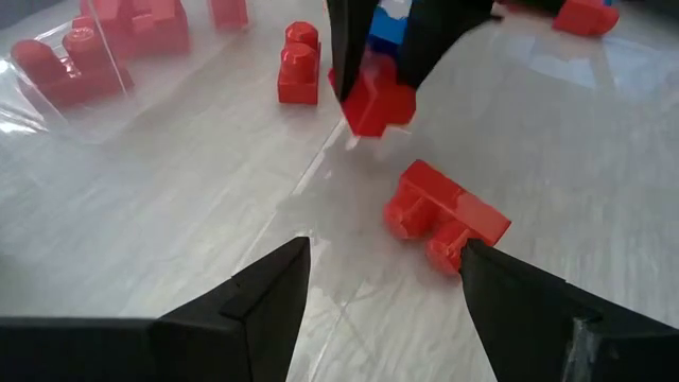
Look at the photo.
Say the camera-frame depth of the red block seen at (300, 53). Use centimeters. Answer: 26 cm from the camera.
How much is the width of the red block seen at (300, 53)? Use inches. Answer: Somewhere near 1 in.
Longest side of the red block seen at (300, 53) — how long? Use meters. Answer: close to 0.07 m
